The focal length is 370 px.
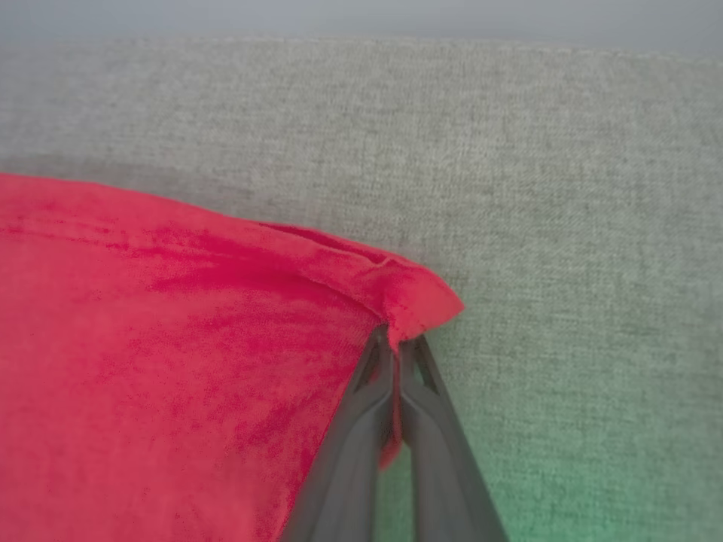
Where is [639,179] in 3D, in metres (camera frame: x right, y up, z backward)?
(0.090, 0.030, -0.114)

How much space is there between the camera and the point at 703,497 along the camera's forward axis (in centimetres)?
8.9

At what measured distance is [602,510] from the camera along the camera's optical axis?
0.093 meters

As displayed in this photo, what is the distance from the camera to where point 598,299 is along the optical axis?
0.108 metres

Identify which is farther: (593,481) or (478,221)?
(478,221)

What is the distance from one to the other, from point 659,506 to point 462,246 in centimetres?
8.9

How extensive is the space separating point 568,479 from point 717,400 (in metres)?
0.048

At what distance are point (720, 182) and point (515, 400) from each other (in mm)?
97

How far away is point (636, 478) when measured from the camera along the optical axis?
9.3cm

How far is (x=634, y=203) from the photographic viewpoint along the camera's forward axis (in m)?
0.114

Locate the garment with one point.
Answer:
(99,339)

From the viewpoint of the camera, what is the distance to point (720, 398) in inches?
3.70

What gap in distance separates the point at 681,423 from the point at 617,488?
0.026 m

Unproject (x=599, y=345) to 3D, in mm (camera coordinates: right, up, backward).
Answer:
(70, -22, -104)

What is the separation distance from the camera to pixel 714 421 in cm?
9.4

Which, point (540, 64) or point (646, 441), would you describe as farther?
point (540, 64)

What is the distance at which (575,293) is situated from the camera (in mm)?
110
